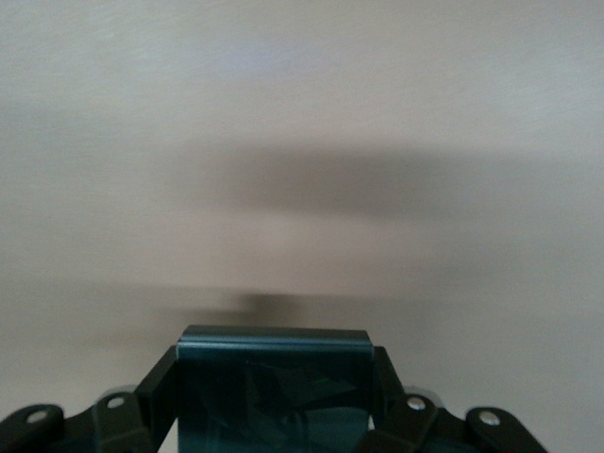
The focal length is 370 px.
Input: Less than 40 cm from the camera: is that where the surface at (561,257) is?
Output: yes
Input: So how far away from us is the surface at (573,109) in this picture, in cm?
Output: The depth is 16.9 cm.
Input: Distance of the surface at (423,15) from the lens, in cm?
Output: The surface at (423,15) sits about 15.4 cm away.
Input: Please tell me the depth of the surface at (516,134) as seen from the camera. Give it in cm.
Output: 17.1 cm, roughly.
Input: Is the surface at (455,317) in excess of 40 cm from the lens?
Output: no
